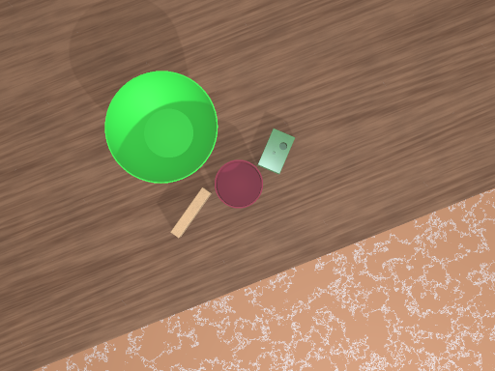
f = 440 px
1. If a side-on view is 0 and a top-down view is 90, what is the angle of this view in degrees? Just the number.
88
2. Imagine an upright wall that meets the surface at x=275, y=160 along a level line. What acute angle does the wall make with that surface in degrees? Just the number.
90
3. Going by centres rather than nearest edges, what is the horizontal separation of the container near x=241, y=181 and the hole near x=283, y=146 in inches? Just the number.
3.9
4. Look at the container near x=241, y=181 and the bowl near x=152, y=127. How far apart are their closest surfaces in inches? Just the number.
1.2
